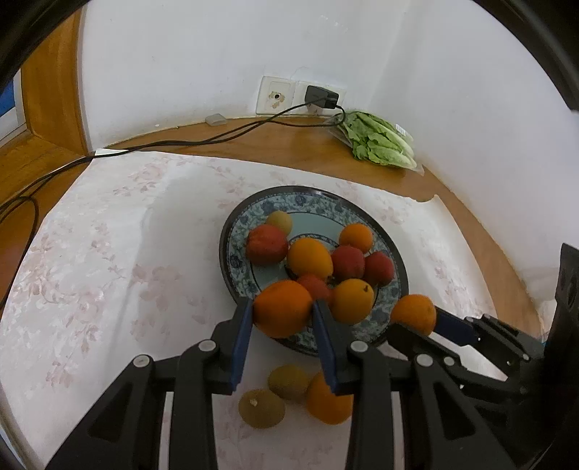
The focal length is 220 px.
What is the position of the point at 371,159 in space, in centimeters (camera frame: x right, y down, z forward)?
(18.1, -17.4, 39.0)

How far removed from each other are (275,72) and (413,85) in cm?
42.3

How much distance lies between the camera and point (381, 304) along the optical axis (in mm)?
178

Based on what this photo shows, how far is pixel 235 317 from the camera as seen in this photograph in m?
0.098

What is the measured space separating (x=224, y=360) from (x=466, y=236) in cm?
50.6

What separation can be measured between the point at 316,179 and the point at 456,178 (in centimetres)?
48.6

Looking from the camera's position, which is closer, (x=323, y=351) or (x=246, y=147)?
(x=323, y=351)

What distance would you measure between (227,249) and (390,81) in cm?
70.4

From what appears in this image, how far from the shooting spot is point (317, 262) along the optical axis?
0.525 feet

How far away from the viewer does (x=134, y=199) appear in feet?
0.639

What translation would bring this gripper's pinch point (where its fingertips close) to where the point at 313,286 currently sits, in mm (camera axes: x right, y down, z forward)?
(22, -8, 15)

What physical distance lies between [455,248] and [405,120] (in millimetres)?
456

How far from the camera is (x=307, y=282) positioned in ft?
0.483

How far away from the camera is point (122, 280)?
0.142 m

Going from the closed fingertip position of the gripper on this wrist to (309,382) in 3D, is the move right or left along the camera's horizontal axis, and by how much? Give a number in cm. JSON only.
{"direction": "right", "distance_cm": 1.9}

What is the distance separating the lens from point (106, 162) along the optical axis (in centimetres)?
22.3

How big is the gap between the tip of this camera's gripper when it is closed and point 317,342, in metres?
0.038

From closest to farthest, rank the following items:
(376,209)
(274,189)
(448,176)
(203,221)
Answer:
1. (203,221)
2. (274,189)
3. (376,209)
4. (448,176)

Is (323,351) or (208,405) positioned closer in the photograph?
(208,405)

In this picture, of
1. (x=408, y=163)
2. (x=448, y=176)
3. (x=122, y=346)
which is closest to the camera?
(x=122, y=346)

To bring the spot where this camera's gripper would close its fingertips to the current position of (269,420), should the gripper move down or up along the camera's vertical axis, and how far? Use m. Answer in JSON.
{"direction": "down", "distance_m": 0.062}

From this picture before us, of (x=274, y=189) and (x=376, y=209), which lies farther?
(x=376, y=209)

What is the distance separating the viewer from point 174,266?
16.3 centimetres

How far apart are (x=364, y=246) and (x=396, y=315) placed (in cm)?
7.6

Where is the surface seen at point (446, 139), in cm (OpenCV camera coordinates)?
(46.3, -30.0, 43.4)

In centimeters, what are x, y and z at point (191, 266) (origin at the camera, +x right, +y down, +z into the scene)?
(-7.1, 1.5, 16.7)

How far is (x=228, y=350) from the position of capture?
0.076 m
